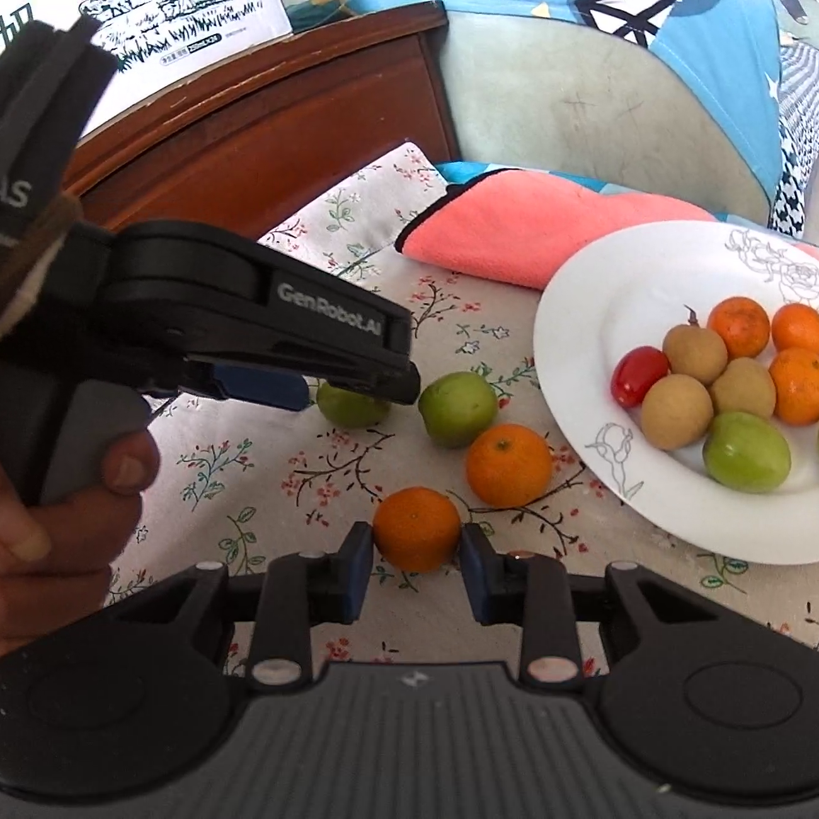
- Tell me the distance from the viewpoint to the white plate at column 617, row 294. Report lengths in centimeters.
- Roughly 21.8 cm from the viewpoint.
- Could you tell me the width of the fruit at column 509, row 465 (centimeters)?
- I'd estimate 3.2 cm.
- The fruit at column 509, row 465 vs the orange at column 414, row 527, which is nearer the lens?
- The orange, I think.
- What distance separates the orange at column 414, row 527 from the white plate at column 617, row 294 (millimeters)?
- ~164 mm
